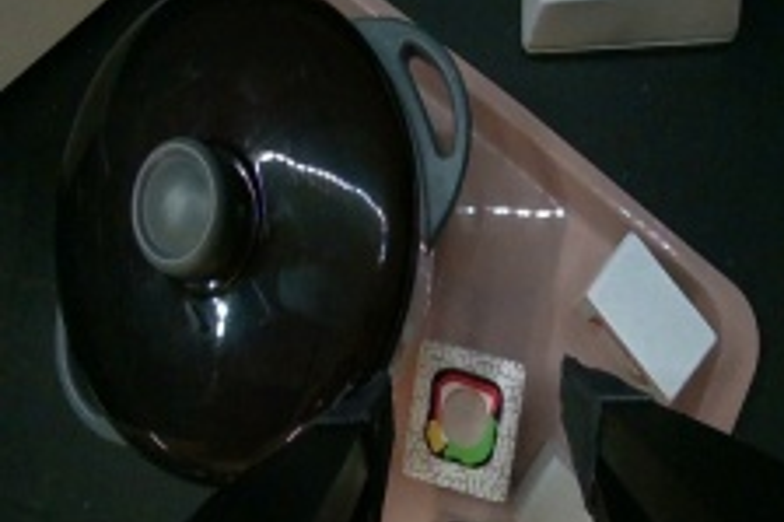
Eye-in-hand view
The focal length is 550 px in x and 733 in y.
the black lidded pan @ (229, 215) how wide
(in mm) The black lidded pan @ (229, 215): about 111 mm.
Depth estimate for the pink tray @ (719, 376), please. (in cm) The depth is 19.6 cm.
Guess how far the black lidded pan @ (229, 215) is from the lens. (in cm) That's 13.8 cm.
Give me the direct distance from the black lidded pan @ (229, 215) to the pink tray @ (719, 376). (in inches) The distance is about 6.6 in.
